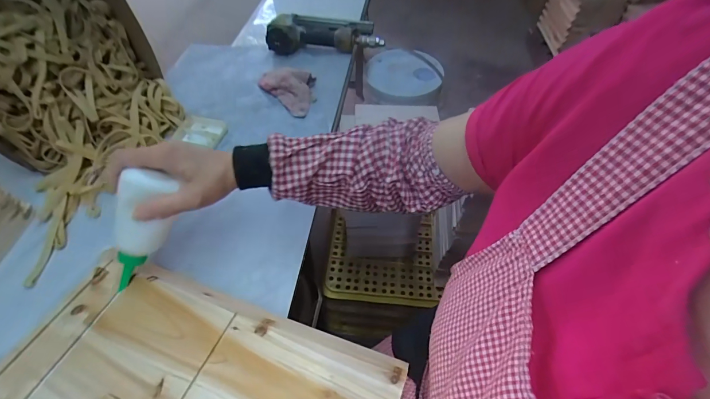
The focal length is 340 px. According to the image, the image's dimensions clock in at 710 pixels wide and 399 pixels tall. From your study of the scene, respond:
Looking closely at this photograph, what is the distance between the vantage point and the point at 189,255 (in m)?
0.47

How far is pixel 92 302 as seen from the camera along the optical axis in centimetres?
41.7

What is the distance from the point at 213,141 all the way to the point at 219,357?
391mm

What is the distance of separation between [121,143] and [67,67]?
5.80 inches

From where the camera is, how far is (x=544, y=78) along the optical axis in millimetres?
238

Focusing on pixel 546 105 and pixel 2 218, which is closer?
pixel 546 105

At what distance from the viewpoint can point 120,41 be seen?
0.60 meters

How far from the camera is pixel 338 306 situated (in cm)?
91.2

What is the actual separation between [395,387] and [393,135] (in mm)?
274

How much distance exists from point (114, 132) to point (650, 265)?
702 mm

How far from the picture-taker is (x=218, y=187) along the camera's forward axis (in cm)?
38.2

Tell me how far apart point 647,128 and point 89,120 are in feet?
2.36

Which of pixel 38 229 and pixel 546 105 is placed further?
pixel 38 229

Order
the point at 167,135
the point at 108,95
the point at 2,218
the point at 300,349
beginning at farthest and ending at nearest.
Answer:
the point at 167,135, the point at 108,95, the point at 2,218, the point at 300,349

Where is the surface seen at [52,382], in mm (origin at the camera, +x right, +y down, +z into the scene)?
(-312, 188, 348)

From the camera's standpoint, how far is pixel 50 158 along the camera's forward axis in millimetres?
554

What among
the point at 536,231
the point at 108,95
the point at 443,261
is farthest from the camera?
the point at 443,261

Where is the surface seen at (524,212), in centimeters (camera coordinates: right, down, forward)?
(12.3, 1.0, 24.4)

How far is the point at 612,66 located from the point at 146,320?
482 millimetres

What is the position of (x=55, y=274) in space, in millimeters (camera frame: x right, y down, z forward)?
(-412, 104, 465)

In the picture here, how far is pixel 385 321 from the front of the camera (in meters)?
0.94

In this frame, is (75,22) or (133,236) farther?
(75,22)

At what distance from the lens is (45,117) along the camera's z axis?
21.00 inches
